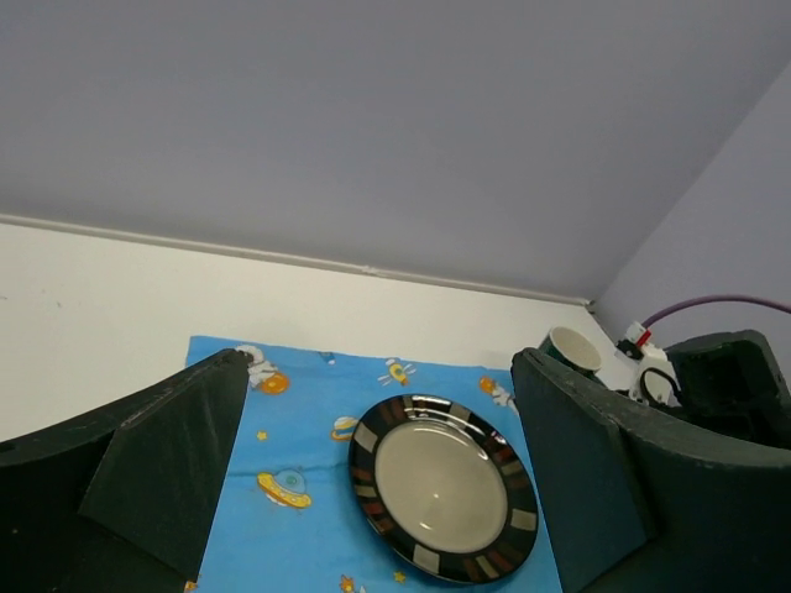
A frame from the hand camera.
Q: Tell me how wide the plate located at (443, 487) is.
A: Approximately 0.22 m
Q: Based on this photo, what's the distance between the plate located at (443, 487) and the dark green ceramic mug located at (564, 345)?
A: Approximately 0.26 m
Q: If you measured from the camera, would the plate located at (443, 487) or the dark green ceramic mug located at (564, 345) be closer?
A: The plate
